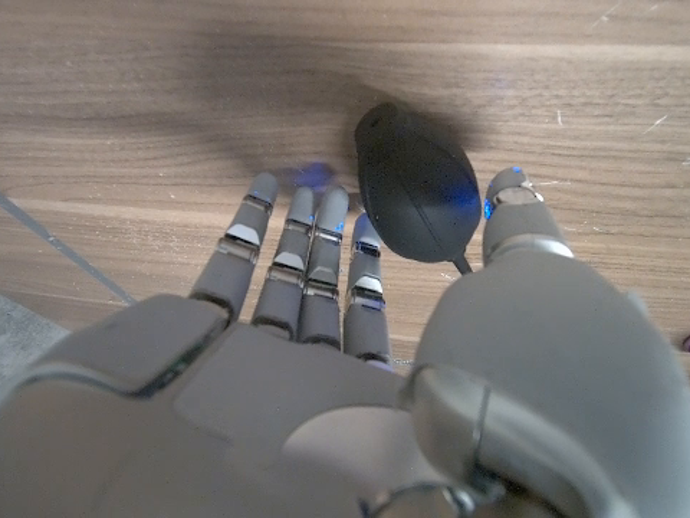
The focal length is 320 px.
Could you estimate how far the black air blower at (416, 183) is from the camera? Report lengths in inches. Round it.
5 inches from the camera.
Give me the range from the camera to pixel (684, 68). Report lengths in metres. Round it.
Roughly 0.12 metres from the viewpoint.
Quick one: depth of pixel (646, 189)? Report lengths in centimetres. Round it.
Roughly 16 centimetres.
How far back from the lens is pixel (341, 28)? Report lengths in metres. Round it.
Maybe 0.13 metres.
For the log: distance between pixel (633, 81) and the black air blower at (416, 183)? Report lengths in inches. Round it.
approx 4 inches
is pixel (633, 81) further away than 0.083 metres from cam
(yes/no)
yes
